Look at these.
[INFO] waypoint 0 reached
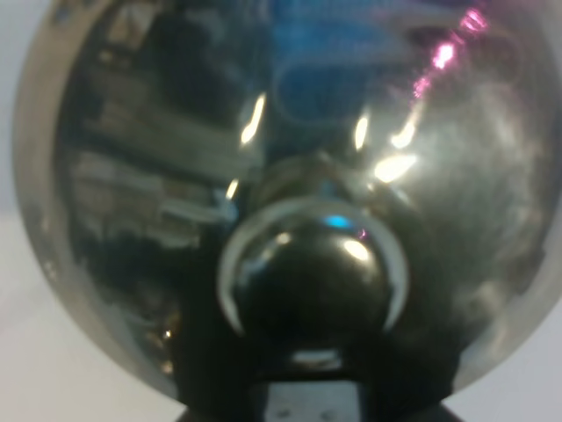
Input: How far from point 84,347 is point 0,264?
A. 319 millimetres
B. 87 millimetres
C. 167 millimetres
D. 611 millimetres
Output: B.
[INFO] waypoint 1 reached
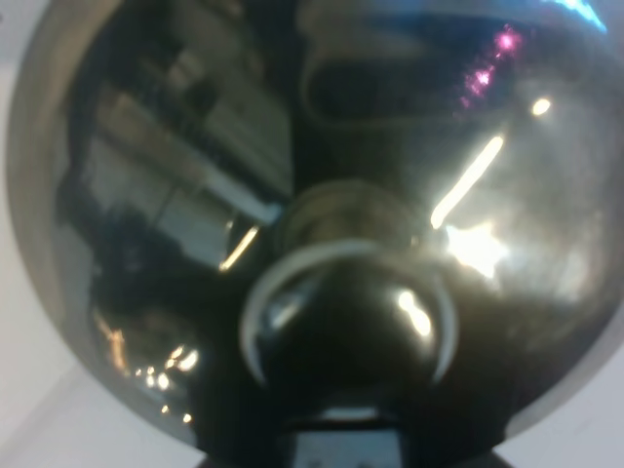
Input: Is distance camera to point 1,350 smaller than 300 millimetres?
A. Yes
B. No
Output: B.
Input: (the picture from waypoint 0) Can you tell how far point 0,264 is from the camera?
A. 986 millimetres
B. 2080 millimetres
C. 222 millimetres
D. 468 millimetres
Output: C.
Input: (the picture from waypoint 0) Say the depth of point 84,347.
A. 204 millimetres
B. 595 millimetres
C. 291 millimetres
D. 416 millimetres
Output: C.
